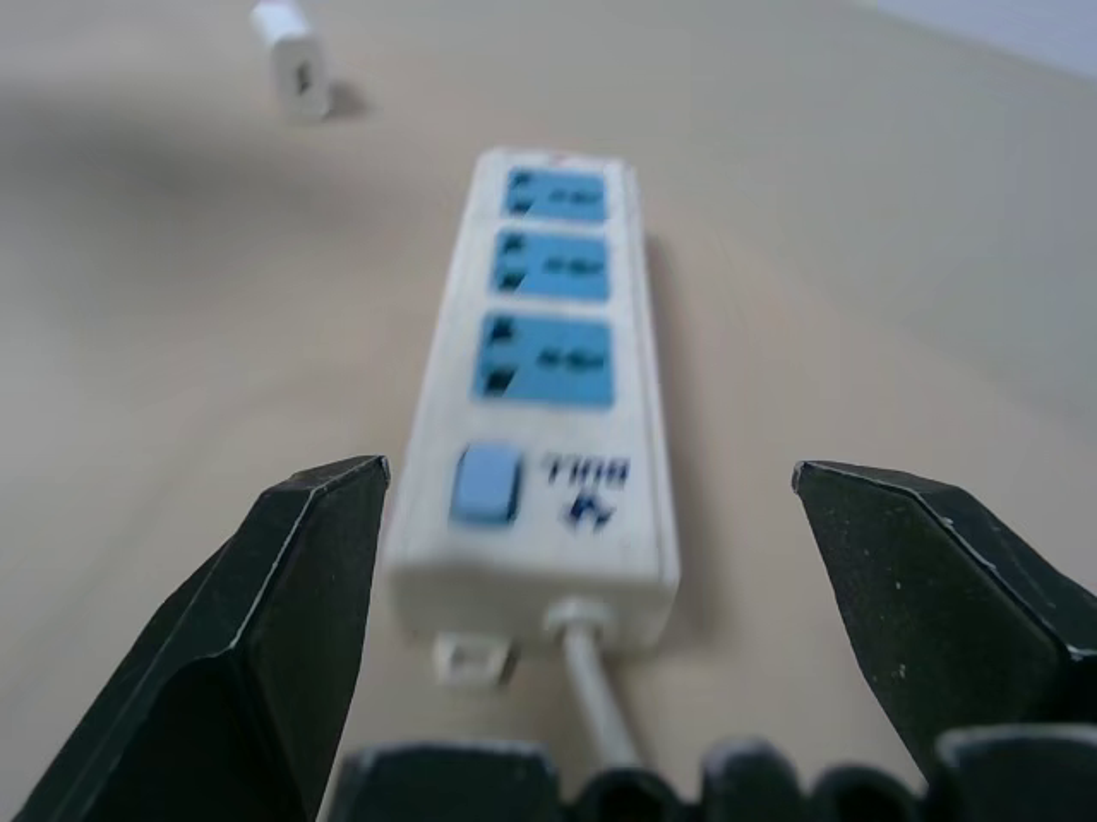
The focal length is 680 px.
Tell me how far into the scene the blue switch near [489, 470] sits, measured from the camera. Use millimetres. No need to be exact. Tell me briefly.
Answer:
The blue switch near [489, 470] appears at a camera distance of 144 millimetres.
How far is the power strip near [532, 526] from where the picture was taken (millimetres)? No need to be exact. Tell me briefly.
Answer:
The power strip near [532, 526] lies at roughly 138 millimetres from the camera.
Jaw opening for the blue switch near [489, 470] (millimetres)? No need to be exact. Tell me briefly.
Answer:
The physical width of the blue switch near [489, 470] comes out to 13 millimetres.
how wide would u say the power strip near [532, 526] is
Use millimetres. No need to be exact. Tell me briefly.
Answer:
The real-world width of the power strip near [532, 526] is close to 59 millimetres.
